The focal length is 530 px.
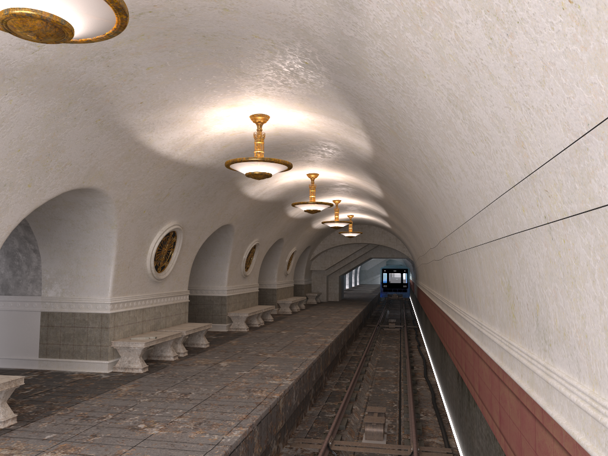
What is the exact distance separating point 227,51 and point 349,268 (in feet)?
79.2

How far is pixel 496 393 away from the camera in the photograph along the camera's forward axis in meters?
4.54

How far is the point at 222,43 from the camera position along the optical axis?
17.4 feet

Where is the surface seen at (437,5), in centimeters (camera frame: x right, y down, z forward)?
(62, -104, 246)

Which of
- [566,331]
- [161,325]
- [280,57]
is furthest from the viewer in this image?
[161,325]

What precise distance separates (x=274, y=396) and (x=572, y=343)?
5.34 m

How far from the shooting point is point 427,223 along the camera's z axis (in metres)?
9.03

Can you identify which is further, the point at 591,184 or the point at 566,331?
the point at 566,331

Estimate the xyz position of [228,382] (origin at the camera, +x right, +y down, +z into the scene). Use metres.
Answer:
(-1.15, 2.36, 8.03)

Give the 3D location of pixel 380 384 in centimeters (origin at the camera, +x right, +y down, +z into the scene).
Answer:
(194, 394, 1328)

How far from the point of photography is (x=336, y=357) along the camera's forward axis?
14769mm

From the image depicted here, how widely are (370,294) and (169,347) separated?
94.4 feet

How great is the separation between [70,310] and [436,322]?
310 inches

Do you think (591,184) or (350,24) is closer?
(591,184)

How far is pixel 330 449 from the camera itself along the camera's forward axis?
304 inches

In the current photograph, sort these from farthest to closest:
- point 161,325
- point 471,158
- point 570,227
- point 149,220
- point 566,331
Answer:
point 161,325
point 149,220
point 471,158
point 566,331
point 570,227

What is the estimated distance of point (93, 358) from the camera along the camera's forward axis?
8.77 metres

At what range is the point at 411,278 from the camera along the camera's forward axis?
1522 inches

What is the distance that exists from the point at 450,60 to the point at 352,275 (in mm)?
52949

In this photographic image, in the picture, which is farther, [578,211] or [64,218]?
[64,218]

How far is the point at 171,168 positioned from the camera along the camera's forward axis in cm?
878

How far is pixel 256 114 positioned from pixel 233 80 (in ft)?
4.47

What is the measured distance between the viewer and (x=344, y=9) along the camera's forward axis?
11.6ft
